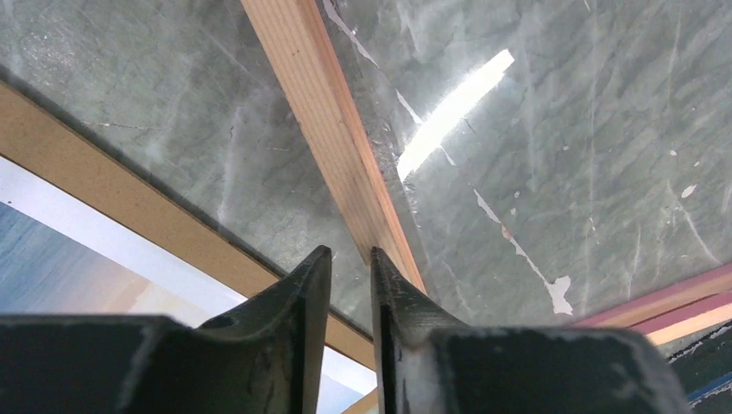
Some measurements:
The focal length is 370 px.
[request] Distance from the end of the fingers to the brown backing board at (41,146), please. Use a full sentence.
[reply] From the end effector fingertips to the brown backing board at (41,146) it is 11.4 cm.
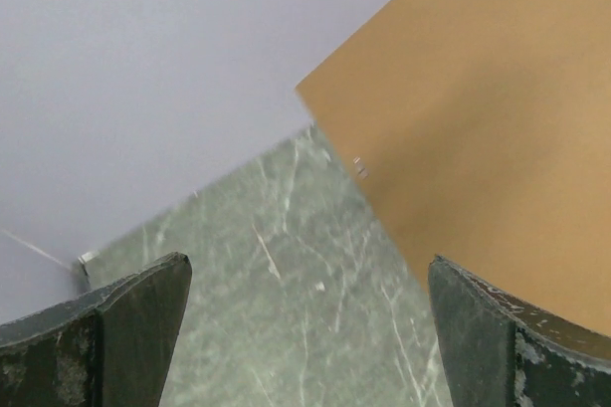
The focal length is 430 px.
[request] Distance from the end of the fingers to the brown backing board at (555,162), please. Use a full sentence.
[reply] From the end effector fingertips to the brown backing board at (555,162) it is 29.0 cm.
